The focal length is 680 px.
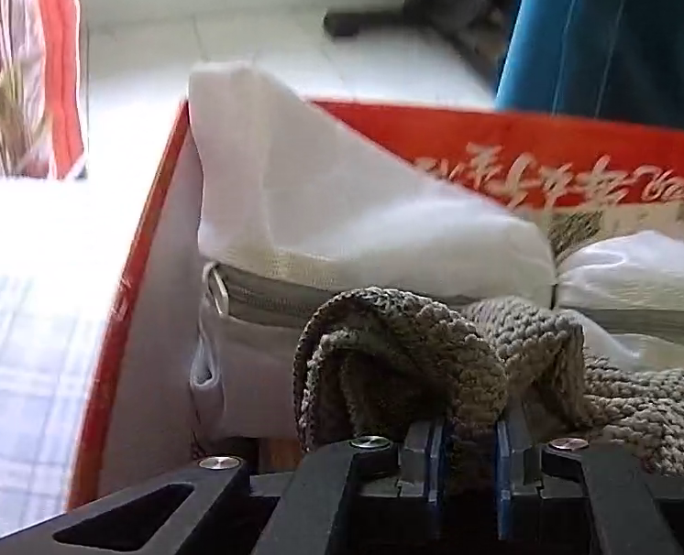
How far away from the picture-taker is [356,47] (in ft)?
5.76

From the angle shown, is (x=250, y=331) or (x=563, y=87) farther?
(x=563, y=87)

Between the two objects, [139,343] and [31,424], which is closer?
[139,343]

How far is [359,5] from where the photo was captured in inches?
77.83

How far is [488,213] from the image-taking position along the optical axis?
0.23 metres

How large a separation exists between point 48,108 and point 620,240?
2.544 ft

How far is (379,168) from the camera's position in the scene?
8.62 inches

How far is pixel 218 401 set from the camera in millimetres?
203

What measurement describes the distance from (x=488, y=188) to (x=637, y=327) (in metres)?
0.09

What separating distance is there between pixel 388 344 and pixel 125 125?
142.7 cm

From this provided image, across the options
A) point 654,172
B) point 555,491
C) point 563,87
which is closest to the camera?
point 555,491

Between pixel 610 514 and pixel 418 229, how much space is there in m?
0.14

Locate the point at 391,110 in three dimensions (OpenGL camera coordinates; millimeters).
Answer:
(18, 64, -258)

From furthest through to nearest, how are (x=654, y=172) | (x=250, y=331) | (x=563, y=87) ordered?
(x=563, y=87) → (x=654, y=172) → (x=250, y=331)

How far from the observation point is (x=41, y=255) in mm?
379

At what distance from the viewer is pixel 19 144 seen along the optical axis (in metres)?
0.75

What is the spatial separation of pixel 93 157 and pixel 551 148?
1.26 metres

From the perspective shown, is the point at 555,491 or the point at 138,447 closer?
the point at 555,491

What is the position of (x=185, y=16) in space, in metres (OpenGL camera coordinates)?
(-0.475, 0.743, -1.854)

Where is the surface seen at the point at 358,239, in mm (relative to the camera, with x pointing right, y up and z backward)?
(5, 11, -201)

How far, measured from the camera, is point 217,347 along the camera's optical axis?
19.6 centimetres

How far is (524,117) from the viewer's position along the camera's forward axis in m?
0.26

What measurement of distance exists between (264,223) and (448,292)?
60 mm
